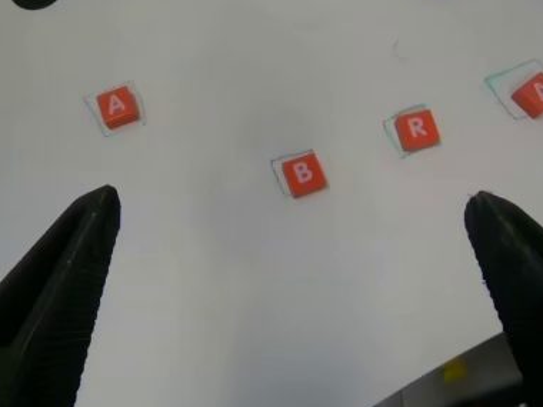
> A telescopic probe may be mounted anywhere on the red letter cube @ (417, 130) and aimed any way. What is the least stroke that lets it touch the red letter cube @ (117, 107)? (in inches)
9.0 in
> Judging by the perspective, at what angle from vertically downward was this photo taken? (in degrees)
17°
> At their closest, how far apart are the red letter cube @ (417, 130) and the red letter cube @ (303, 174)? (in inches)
3.0 in
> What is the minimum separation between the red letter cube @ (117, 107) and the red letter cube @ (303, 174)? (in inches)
5.5 in
